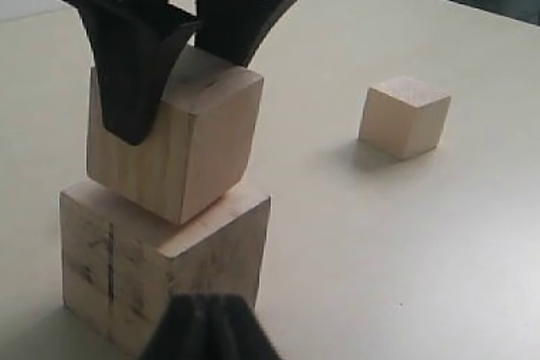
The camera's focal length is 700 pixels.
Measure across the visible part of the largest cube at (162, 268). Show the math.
Physical size ≈ 10.9 cm
Edges: (62, 267), (259, 269)
Size in the image = √((259 - 62)² + (269 - 267)²) = 197 px
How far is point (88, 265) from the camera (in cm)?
36.9
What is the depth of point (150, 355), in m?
0.093
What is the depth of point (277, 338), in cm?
39.2
